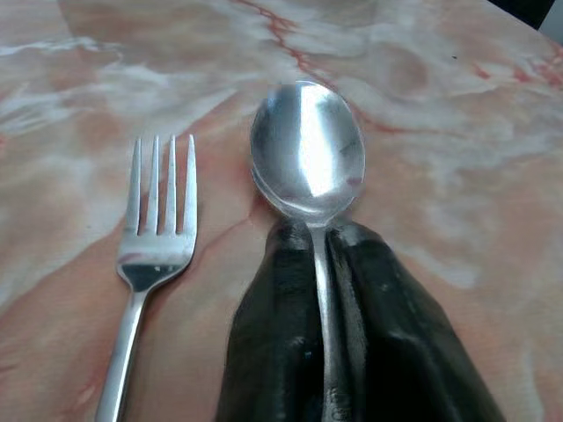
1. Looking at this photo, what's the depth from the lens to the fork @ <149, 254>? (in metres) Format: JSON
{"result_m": 0.108}
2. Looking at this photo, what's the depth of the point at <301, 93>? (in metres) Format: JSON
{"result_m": 0.135}
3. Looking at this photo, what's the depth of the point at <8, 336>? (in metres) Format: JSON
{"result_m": 0.092}
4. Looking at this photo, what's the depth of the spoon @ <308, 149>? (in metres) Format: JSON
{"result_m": 0.131}
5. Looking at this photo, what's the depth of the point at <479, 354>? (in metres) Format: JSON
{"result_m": 0.092}
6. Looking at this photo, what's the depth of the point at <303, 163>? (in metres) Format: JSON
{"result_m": 0.129}
